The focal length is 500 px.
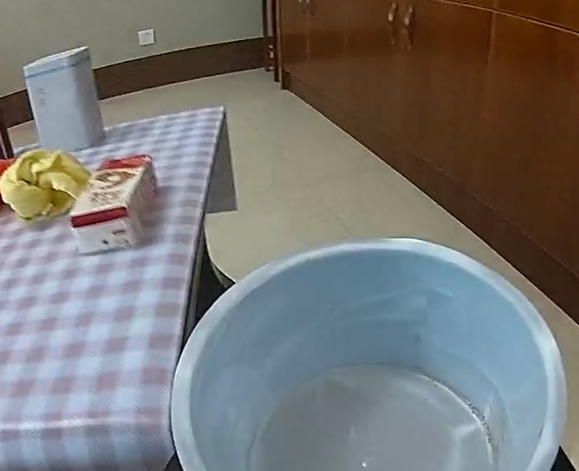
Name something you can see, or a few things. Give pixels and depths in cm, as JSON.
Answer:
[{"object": "blue paper bowl", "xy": [367, 402], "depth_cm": 13.0}]

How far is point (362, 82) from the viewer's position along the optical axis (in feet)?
5.221

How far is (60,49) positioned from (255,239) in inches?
79.11

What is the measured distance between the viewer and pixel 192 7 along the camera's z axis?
2.577m

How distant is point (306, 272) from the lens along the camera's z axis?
12.7cm

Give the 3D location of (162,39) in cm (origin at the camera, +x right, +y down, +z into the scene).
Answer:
(-73.8, -111.0, 262.5)

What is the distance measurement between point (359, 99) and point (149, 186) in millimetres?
1334

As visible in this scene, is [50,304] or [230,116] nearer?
[50,304]

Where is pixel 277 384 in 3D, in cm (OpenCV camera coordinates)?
(-0.4, 4.0, 13.1)

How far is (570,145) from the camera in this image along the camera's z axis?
2.634 ft

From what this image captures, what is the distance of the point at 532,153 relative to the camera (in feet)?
2.985

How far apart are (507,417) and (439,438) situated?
0.84 inches

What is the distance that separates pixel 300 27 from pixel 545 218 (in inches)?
58.41

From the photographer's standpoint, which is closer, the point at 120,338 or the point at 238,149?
the point at 120,338

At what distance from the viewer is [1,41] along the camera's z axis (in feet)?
7.569

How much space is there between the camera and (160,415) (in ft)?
0.771

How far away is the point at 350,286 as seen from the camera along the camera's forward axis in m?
0.130

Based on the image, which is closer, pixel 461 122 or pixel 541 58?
pixel 541 58
